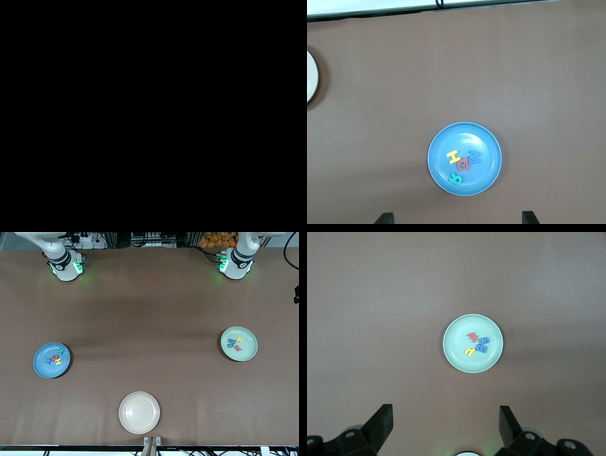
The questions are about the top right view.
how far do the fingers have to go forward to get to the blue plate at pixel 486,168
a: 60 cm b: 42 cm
b
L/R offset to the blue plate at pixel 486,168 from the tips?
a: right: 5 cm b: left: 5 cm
a
